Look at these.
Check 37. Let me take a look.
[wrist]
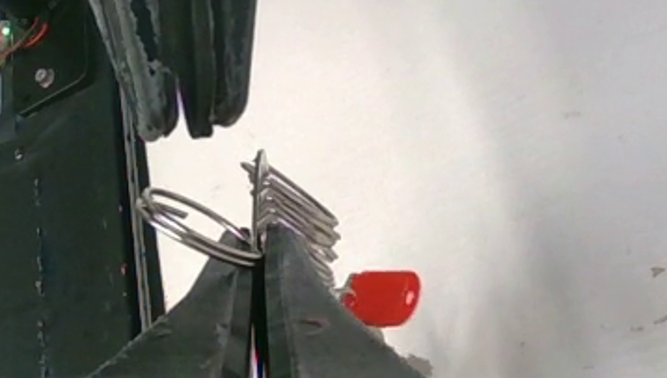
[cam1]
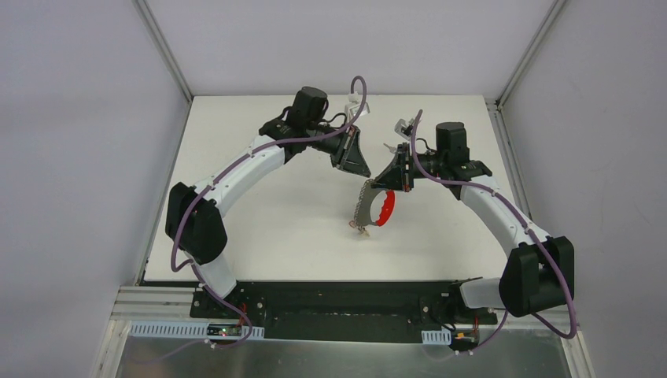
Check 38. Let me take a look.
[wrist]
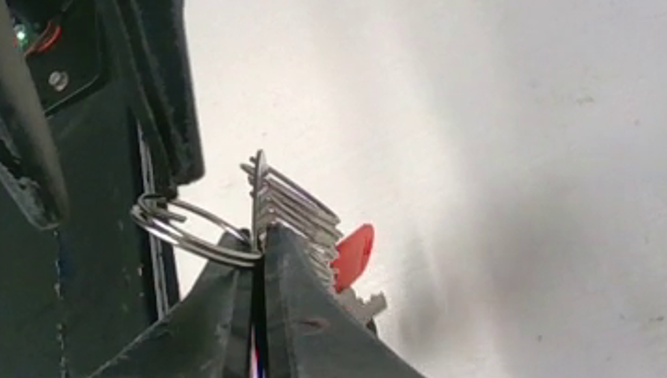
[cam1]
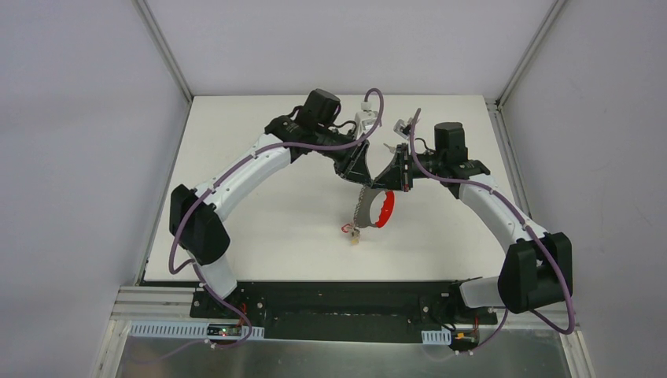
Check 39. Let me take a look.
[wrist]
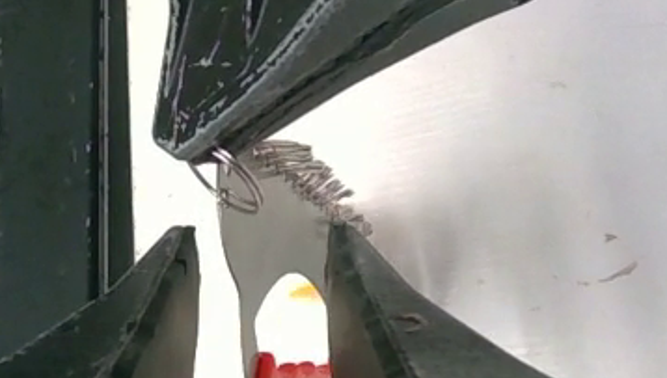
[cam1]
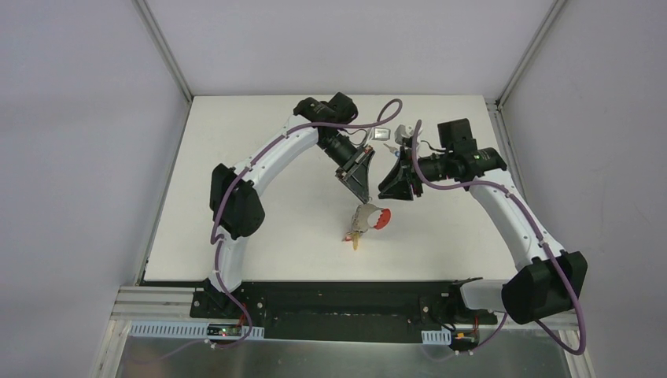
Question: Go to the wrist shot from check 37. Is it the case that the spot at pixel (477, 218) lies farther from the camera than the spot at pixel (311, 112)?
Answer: no

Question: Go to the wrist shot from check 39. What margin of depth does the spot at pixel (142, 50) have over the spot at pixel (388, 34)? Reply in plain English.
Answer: From the viewpoint, the spot at pixel (142, 50) is farther than the spot at pixel (388, 34) by approximately 32.2 centimeters.

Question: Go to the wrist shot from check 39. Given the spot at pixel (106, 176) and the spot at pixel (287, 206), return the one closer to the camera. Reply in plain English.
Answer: Between the spot at pixel (106, 176) and the spot at pixel (287, 206), the one that comes first in depth is the spot at pixel (287, 206).

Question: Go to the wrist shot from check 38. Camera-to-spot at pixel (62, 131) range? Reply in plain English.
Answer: The picture puts the spot at pixel (62, 131) at a depth of 52.9 centimeters.

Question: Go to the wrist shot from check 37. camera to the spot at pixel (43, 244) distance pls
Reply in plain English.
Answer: Relative to the camera, the spot at pixel (43, 244) sits at a depth of 49.0 centimeters.

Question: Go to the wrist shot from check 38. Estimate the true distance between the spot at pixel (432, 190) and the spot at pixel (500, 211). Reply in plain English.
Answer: distance from the spot at pixel (432, 190) to the spot at pixel (500, 211) is roughly 3.4 centimeters

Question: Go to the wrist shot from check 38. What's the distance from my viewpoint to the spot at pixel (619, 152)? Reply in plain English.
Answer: The spot at pixel (619, 152) sits 34.1 centimeters from the camera.

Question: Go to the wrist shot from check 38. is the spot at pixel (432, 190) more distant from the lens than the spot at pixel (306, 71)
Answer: no

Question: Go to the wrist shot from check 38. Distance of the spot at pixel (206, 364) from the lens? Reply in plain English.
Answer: The range from the camera to the spot at pixel (206, 364) is 8.4 centimeters.

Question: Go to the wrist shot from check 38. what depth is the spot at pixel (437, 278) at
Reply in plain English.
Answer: Seen from the camera, the spot at pixel (437, 278) lies at a depth of 36.3 centimeters.

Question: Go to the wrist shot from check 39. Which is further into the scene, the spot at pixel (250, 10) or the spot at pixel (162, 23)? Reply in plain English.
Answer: Of the spot at pixel (250, 10) and the spot at pixel (162, 23), the more remote from the camera is the spot at pixel (162, 23).

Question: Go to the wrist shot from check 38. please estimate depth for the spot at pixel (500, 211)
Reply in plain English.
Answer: Seen from the camera, the spot at pixel (500, 211) lies at a depth of 35.8 centimeters.

